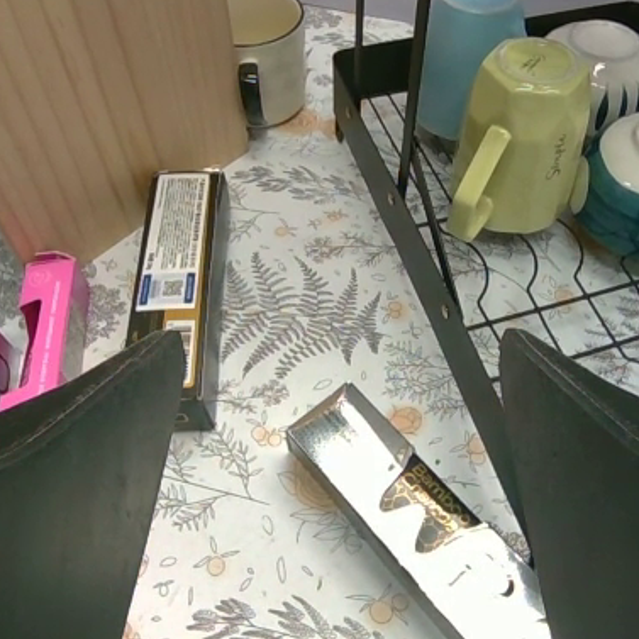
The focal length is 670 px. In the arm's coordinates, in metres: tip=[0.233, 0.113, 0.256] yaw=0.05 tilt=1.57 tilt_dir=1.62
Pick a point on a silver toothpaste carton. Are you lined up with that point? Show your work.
Silver toothpaste carton: at (473, 583)
Where the gripper would land if it went straight down: (350, 606)
Gap right in the picture ≈ 0.057 m
Gap up in the picture ≈ 0.001 m
Picture right, in the arm's axes = (cos(yaw), sin(yaw)) = (cos(0.05), sin(0.05)) = (0.999, 0.050)
Picture up, in the arm's axes = (-sin(yaw), cos(yaw)) = (-0.050, 0.999)
Move = gap right × picture right + gap up × picture up = 0.057 × (0.999, 0.050) + 0.001 × (-0.050, 0.999) = (0.057, 0.004) m
Target = tip + move = (0.233, 0.113) + (0.057, 0.004) = (0.290, 0.117) m
Length of the move = √(0.057² + 0.004²) = 0.057 m
Lined up (within 0.02 m)? 0.057 ≥ 0.02, so no
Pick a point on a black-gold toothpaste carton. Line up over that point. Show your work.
Black-gold toothpaste carton: at (183, 244)
Where the gripper would land if it went straight down: (350, 606)
Gap right in the picture ≈ -0.109 m
Gap up in the picture ≈ 0.206 m
Picture right, in the arm's axes = (cos(yaw), sin(yaw)) = (cos(0.05), sin(0.05)) = (0.999, 0.050)
Picture up, in the arm's axes = (-sin(yaw), cos(yaw)) = (-0.050, 0.999)
Move = gap right × picture right + gap up × picture up = -0.109 × (0.999, 0.050) + 0.206 × (-0.050, 0.999) = (-0.119, 0.200) m
Target = tip + move = (0.233, 0.113) + (-0.119, 0.200) = (0.114, 0.313) m
Length of the move = √((-0.119)² + 0.200²) = 0.233 m
Lined up before moving (within 0.02 m)? 0.233 ≥ 0.02, so no
